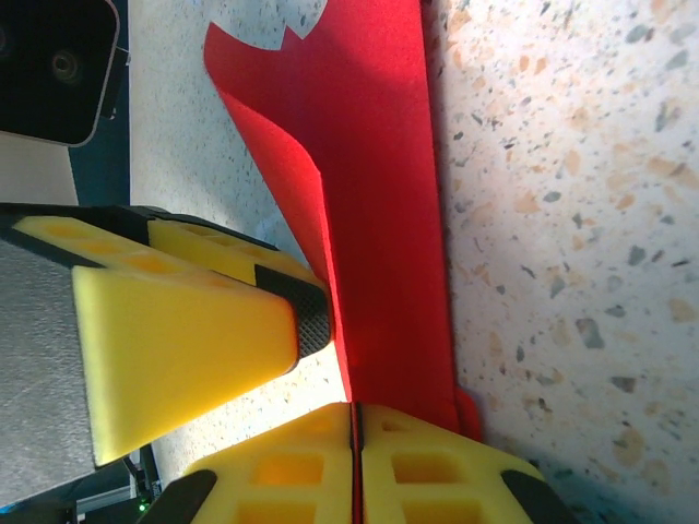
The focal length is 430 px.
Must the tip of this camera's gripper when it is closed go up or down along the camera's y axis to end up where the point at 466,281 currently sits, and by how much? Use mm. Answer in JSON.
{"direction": "up", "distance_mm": 32}

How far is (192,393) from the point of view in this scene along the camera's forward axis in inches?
3.15

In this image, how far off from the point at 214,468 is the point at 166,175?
321 millimetres

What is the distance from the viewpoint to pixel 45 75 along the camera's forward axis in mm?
113

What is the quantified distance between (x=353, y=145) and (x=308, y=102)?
2.7 centimetres

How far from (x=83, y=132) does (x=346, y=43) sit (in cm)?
8.3

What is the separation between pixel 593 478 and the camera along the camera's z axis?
62 mm

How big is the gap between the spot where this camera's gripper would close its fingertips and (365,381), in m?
0.009

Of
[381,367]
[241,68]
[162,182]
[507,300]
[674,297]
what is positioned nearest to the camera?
[674,297]

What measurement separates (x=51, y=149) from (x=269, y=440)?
0.12m

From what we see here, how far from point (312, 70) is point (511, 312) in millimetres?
86

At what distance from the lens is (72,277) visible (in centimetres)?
7.2

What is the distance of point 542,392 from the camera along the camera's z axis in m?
0.07

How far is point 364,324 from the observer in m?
0.10

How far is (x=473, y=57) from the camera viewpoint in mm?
77

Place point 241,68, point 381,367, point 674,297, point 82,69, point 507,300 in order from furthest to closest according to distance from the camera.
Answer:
point 241,68
point 82,69
point 381,367
point 507,300
point 674,297

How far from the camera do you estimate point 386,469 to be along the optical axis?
0.06m

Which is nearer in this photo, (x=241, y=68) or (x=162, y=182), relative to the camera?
(x=241, y=68)

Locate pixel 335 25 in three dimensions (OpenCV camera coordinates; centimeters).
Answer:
(-0.4, -6.1, 10.8)

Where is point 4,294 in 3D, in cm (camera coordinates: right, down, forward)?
(-6.2, 0.5, 7.6)

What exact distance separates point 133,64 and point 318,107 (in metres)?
0.49

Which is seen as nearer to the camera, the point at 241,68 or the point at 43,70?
the point at 43,70

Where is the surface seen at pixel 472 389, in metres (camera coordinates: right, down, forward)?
(0.023, 0.023, 0.080)

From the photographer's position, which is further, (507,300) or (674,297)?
(507,300)

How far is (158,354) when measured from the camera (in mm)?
77

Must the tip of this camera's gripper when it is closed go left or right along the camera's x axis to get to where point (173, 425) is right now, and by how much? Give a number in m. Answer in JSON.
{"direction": "left", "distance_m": 0.034}

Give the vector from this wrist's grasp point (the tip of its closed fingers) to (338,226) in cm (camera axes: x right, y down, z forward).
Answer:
(-0.5, -4.4, 1.2)
